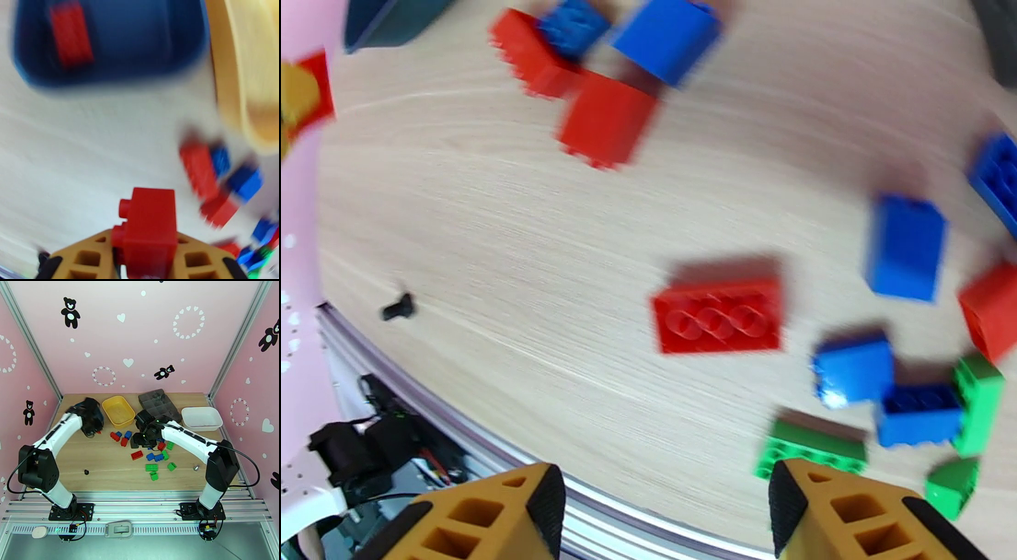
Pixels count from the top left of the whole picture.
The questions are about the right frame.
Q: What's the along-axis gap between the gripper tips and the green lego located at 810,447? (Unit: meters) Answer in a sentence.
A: Along the tool axis, the green lego located at 810,447 sits beyond the tool tip by 0.070 meters.
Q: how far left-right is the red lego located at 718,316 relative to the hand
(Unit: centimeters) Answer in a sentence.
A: The horizontal offset in the image from the tool tip to the red lego located at 718,316 is 2.5 centimeters to the right.
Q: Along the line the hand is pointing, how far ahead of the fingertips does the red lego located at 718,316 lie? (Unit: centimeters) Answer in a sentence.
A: The fingertips would draw even with the red lego located at 718,316 after a forward move of 10.2 centimeters.
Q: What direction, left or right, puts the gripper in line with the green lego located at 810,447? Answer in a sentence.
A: In this image, the green lego located at 810,447 sits on the gripper's right.
